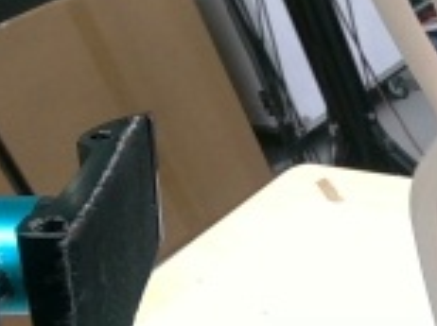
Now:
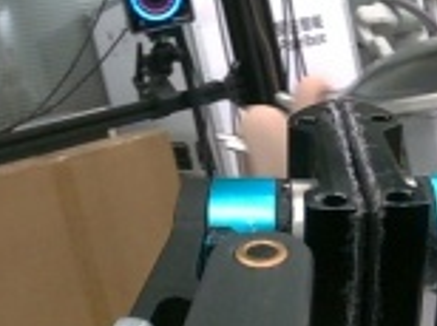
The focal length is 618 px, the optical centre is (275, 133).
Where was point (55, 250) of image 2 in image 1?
[89, 85]
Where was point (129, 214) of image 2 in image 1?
[151, 41]
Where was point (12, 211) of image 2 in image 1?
[39, 53]
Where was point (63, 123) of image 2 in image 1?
out of view
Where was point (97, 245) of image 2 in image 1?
[127, 74]
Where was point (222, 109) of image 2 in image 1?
out of view
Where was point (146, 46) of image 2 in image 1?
out of view
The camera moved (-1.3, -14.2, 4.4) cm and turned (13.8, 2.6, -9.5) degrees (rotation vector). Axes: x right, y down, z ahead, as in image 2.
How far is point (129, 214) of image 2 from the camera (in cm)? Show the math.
Match in image 1: (151, 41)
Lens distortion: small
With the camera's turn undone = (151, 41) rotated by (-13.8, -2.6, 9.5) degrees = (128, 168)
Shift in y = 168 − 214 = -46 px
Pixels from centre = 168 − 133 = 35 px
Depth = (focal length × move down − pixels from centre × move ahead) / shift = (618 × (-14.2) − 35 × 4.4) / (-46) = (-8775.6 − 154) / (-46) = -8929.6 / (-46) = 194.1 cm
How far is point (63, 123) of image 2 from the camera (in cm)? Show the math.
Match in image 1: out of view, so can't triangulate
Depth ≈ 113.8 cm
